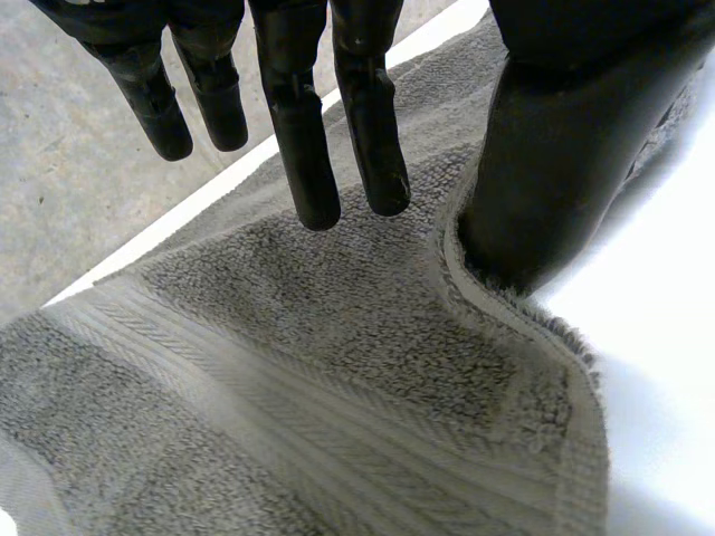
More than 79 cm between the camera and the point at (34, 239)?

No.

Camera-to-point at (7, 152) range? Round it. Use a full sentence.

The camera sees the point at (7, 152) at a depth of 51 cm.

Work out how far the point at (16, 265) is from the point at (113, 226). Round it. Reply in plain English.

Straight-line distance, the point at (16, 265) to the point at (113, 226): 12 cm.

